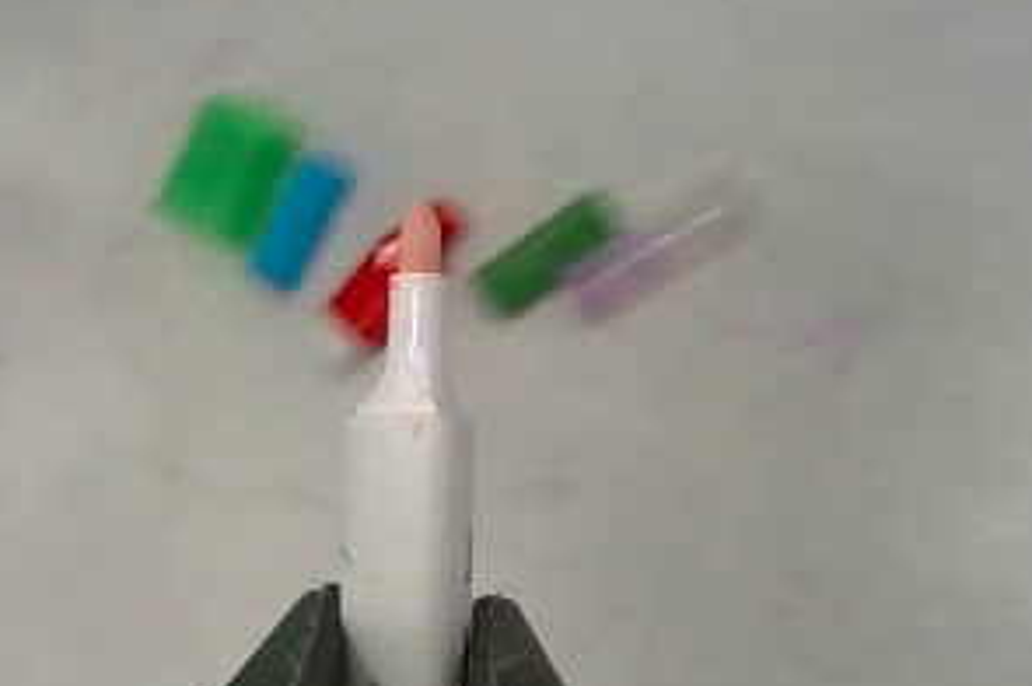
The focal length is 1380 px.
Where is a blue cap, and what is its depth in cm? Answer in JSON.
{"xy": [316, 187], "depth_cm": 30.5}
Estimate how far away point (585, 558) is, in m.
0.28
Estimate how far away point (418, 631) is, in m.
0.13
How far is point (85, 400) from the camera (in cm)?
33.7
